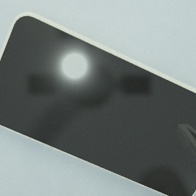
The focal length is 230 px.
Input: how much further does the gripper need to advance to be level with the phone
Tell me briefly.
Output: Looks like 3.6 cm.
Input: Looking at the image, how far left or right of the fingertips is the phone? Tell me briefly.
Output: 0.8 cm to the right.
